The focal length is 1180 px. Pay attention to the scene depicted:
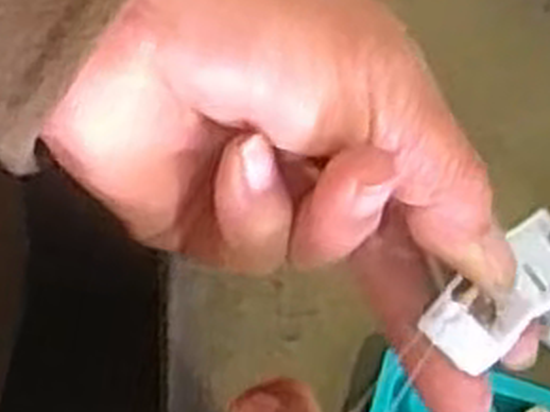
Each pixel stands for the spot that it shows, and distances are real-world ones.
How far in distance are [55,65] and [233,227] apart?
0.176 ft

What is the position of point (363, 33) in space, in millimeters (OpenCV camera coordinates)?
(18, -35, 241)

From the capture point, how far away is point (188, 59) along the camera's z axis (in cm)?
23.3

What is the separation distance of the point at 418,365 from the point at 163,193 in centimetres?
6.7

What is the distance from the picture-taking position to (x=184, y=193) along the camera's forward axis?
0.26 meters

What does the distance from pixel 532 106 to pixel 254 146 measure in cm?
15.7

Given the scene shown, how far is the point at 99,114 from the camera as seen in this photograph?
0.775 ft

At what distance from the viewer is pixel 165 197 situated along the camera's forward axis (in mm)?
258

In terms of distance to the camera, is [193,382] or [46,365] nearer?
[193,382]

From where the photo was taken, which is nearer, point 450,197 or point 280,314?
point 450,197

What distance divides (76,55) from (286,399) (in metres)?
0.10

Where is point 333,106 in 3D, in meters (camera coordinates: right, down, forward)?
(0.012, -0.020, 0.240)

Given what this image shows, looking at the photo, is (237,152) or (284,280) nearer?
(237,152)

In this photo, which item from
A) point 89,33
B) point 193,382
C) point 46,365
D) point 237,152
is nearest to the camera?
point 89,33

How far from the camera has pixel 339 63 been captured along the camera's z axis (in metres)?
0.24

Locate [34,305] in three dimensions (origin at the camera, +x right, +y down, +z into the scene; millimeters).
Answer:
(-104, 43, 510)

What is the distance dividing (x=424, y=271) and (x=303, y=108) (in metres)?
0.05

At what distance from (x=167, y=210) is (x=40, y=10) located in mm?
58

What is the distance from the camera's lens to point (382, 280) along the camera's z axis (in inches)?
10.60

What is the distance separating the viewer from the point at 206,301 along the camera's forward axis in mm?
346

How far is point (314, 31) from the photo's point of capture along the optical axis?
0.776ft

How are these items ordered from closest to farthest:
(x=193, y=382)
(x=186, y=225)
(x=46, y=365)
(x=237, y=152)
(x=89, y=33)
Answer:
1. (x=89, y=33)
2. (x=237, y=152)
3. (x=186, y=225)
4. (x=193, y=382)
5. (x=46, y=365)

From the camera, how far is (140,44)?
23.0 cm
